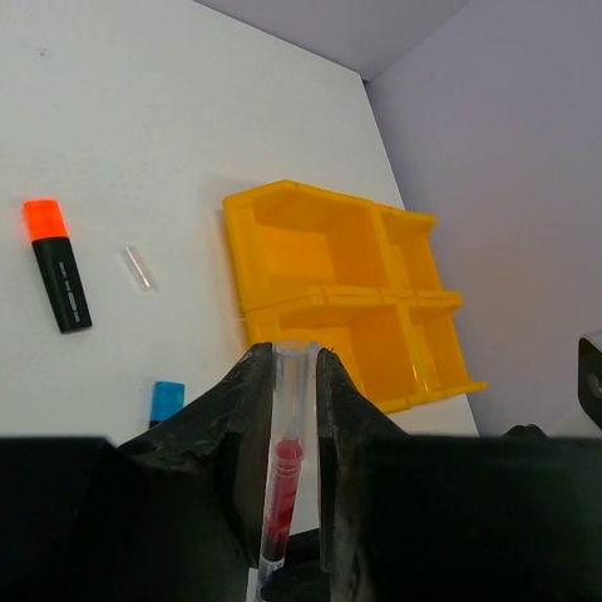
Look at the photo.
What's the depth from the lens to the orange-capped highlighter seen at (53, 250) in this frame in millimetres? 368 mm
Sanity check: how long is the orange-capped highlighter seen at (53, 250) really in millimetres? 104 mm
